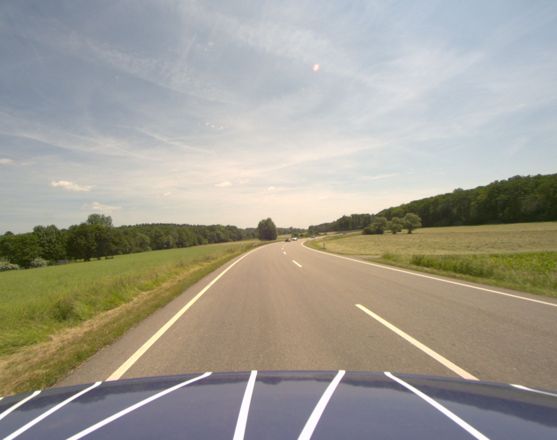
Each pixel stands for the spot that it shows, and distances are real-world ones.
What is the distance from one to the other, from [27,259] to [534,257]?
92240mm

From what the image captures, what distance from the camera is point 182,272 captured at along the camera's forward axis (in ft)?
45.1

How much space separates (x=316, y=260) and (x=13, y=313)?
1587cm

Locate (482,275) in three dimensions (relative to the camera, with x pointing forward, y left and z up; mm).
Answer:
(10763, -7852, -2220)

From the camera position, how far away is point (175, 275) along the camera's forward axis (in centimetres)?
1305

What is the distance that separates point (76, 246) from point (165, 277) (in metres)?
83.0

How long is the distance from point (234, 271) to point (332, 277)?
501 cm

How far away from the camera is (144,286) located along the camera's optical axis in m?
9.36

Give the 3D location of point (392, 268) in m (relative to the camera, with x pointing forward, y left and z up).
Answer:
(13.15, -5.49, -2.43)

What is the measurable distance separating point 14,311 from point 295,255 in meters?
19.5

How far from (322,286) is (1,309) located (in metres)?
10.6

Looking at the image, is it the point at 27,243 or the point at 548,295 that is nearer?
the point at 548,295

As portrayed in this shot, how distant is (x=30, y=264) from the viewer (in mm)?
60945

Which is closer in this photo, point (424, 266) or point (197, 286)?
point (197, 286)

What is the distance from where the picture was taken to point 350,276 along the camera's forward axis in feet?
36.0

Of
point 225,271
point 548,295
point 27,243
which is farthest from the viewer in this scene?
point 27,243

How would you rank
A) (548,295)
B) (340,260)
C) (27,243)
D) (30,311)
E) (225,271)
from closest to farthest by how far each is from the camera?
(30,311) → (548,295) → (225,271) → (340,260) → (27,243)

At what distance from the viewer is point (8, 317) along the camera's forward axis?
6.36 m

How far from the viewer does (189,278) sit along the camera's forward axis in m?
11.1

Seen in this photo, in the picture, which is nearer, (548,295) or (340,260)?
(548,295)

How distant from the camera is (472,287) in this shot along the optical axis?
830 cm

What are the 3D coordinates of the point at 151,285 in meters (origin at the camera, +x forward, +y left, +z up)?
(9.34, 4.88, -2.50)

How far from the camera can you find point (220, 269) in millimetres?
13968
